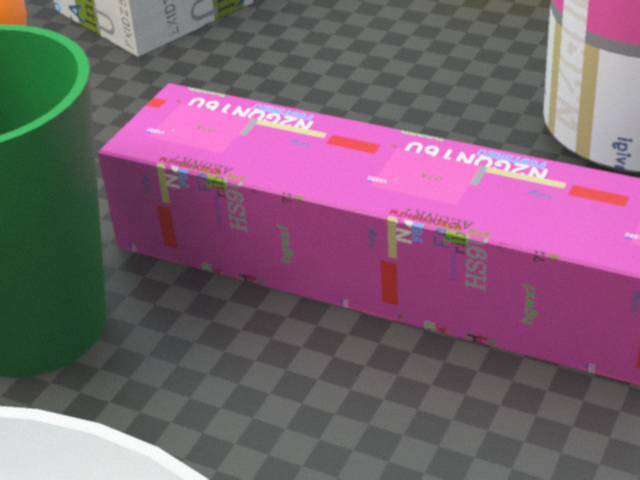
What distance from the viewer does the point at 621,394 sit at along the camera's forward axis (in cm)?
34.8

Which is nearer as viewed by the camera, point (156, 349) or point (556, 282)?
point (556, 282)

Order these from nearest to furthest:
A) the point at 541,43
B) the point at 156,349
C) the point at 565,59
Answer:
the point at 156,349 → the point at 565,59 → the point at 541,43

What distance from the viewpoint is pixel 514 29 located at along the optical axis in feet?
1.695

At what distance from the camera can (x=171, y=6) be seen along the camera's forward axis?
1.695 ft

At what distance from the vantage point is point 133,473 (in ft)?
0.896

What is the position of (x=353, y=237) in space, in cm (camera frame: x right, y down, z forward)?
(1.0, -0.1, 36.3)

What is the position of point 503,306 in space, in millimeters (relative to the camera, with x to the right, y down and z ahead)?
(53, 19, 354)

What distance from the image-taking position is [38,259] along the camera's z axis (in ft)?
1.109

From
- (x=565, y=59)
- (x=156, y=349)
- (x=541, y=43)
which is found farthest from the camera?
(x=541, y=43)

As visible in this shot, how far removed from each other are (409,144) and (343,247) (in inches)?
1.61

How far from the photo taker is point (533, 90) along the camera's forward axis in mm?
478

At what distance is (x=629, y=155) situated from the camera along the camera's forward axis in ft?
1.380

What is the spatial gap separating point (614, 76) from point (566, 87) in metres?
0.023

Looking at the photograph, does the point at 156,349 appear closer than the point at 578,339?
No

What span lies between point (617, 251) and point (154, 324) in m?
0.145

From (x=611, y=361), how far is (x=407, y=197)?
76mm

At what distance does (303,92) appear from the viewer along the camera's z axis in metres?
0.487

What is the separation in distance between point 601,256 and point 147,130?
0.153 meters

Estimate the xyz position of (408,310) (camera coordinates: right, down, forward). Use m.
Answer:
(0.027, 0.022, 0.371)

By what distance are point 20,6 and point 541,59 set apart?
211mm

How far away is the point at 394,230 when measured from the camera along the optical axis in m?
0.354
